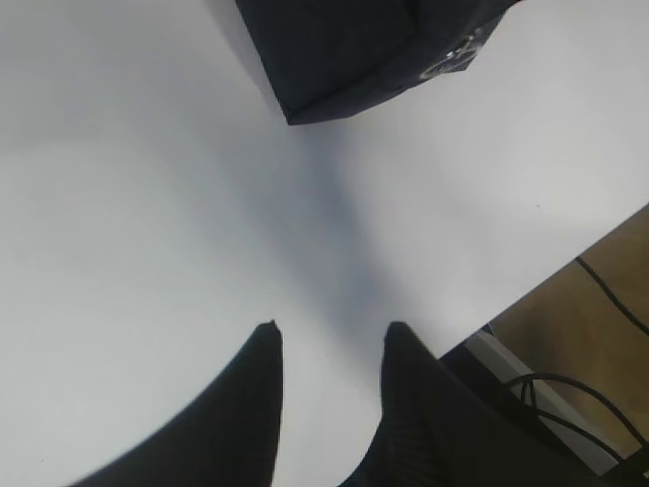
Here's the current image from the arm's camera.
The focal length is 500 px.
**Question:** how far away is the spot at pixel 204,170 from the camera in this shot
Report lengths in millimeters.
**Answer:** Measured from the camera, the spot at pixel 204,170 is 269 mm away.

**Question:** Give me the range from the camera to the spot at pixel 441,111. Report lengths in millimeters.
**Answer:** Along the camera's viewing axis, the spot at pixel 441,111 is 309 mm out.

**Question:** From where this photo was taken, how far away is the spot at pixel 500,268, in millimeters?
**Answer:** The distance between the lens and the spot at pixel 500,268 is 323 mm.

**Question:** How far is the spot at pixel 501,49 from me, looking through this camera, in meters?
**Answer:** Seen from the camera, the spot at pixel 501,49 lies at a depth of 0.322 m.

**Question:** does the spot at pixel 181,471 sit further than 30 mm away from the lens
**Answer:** yes

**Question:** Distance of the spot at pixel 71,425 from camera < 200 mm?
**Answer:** no

